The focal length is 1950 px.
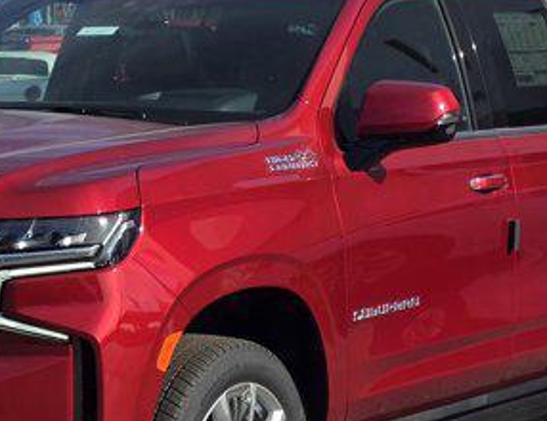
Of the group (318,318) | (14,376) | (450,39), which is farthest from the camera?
(450,39)

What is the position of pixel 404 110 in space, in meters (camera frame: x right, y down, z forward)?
(0.38, -0.29, 5.64)

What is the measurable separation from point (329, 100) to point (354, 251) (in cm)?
48

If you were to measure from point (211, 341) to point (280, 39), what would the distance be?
1.25 metres

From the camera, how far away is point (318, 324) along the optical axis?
5.46m

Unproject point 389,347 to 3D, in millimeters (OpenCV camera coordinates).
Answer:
(341, 404, 5798)

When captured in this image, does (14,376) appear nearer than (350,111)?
Yes

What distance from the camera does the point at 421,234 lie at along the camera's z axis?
5914 millimetres

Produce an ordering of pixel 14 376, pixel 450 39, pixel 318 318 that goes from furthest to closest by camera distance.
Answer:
pixel 450 39, pixel 318 318, pixel 14 376

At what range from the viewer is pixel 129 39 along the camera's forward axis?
6.18 meters

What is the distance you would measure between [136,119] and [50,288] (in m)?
1.15

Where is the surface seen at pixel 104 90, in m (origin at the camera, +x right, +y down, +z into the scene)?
(-0.52, -0.37, 6.00)

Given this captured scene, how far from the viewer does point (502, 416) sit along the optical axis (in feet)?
21.3

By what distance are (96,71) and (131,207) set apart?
1358mm

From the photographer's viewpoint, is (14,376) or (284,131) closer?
(14,376)

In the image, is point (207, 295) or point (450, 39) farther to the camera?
point (450, 39)

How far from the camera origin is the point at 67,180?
482 centimetres

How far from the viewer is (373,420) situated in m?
5.86

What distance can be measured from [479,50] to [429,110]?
0.95 m

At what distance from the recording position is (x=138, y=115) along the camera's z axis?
5.75 metres

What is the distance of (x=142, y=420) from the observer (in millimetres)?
4814

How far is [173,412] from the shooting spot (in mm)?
4899

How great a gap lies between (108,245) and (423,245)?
1.45 meters
